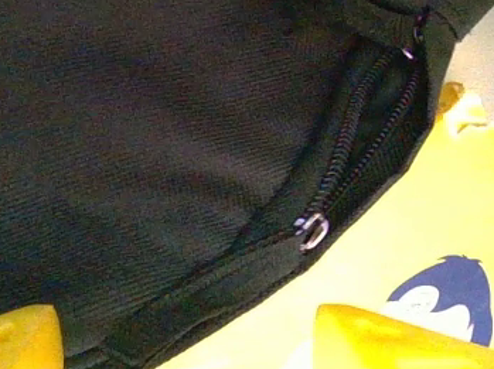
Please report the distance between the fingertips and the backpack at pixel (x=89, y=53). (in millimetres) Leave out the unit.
73
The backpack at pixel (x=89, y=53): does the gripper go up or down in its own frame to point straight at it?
up
